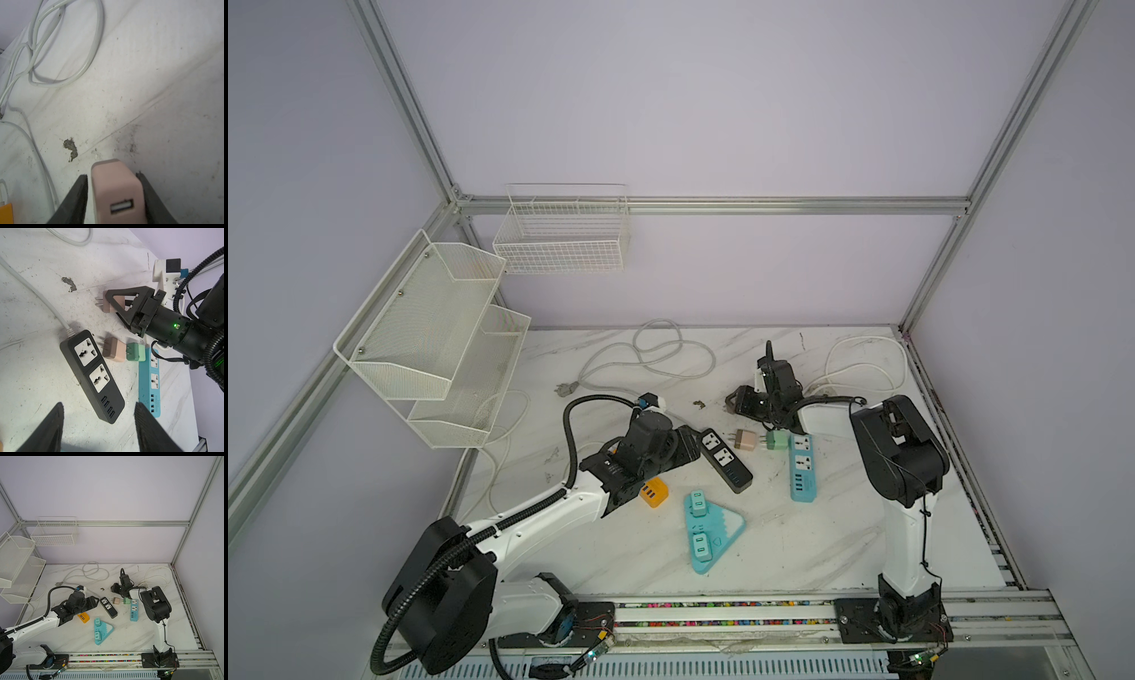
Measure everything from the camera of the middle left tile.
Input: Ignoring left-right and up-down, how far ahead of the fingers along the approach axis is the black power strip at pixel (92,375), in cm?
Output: About 10.0 cm, forward only.
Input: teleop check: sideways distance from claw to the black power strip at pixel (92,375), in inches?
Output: Should be 0.6 in left.
